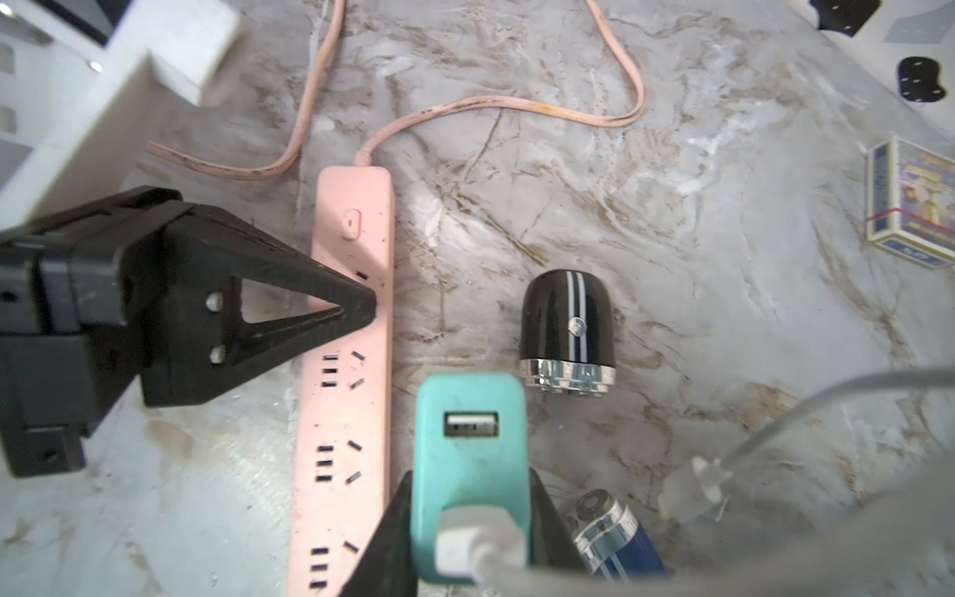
How far from the camera would you say the black cap is in mm?
Answer: 192 mm
the black cap, width
Report lengths in mm.
Answer: 53 mm
Checking: how far is the pink power strip from my camera right now in mm?
Answer: 173 mm
